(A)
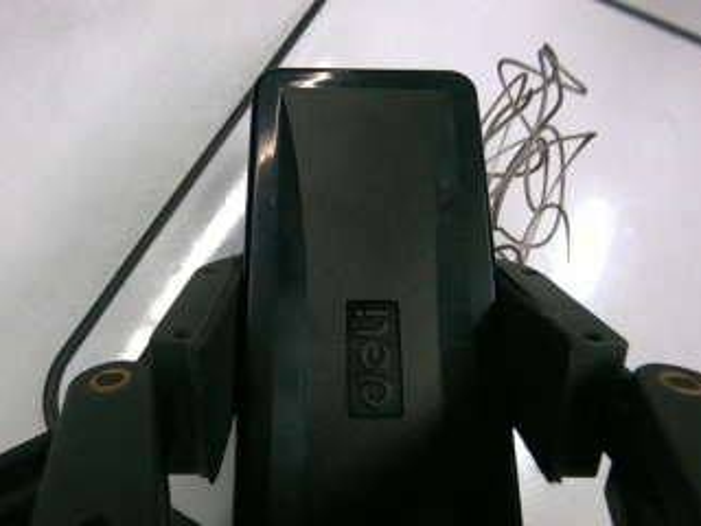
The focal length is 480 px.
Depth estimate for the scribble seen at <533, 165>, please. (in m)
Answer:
0.147
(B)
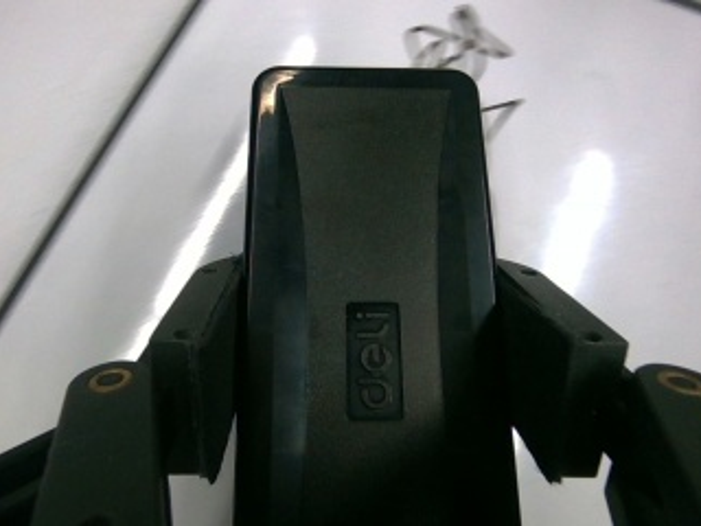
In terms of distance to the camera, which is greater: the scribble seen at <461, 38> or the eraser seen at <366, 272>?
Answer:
scribble
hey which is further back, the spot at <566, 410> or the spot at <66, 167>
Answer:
spot at <66, 167>
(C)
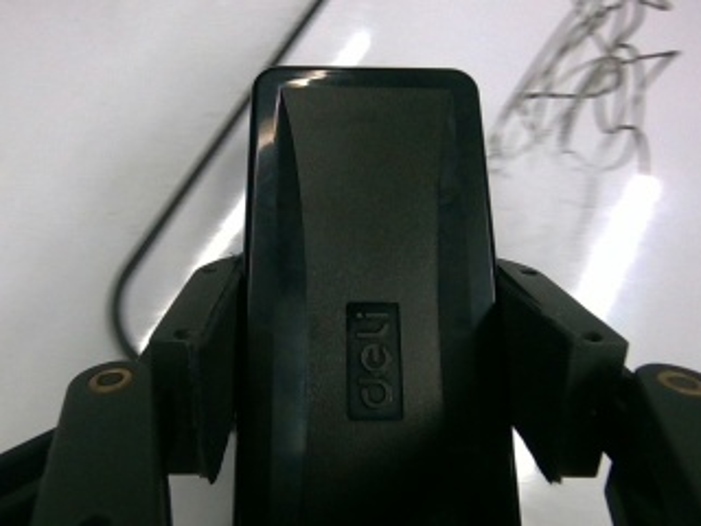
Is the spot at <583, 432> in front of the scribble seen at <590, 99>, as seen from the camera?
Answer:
yes
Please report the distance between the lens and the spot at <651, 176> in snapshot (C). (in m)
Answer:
0.133
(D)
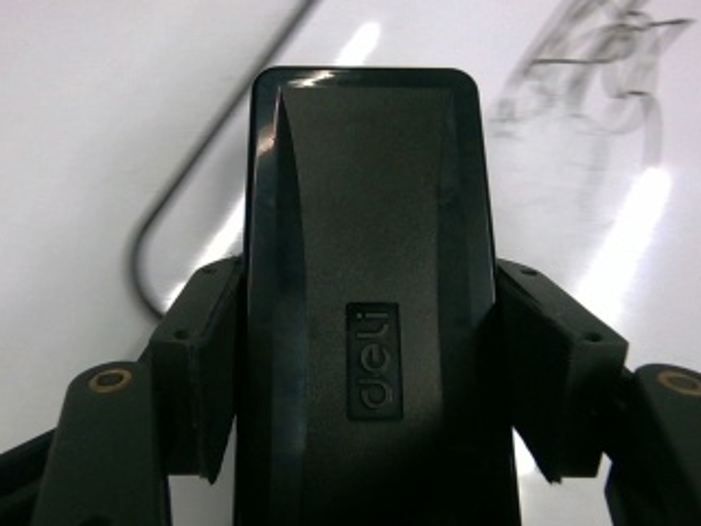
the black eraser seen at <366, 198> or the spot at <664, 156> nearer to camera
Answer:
black eraser seen at <366, 198>
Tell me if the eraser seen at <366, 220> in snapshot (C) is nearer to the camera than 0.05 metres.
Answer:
no
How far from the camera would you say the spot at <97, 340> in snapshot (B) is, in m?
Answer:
0.115
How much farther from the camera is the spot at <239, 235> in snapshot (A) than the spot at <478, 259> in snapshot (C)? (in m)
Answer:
0.049
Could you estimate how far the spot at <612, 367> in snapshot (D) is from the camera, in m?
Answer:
0.065
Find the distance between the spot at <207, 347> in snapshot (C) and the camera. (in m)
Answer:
0.066
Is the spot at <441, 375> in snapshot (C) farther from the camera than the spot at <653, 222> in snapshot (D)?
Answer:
no
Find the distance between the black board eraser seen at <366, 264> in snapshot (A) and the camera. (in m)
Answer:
0.081
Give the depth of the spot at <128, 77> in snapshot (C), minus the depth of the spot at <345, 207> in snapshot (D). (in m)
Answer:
0.056
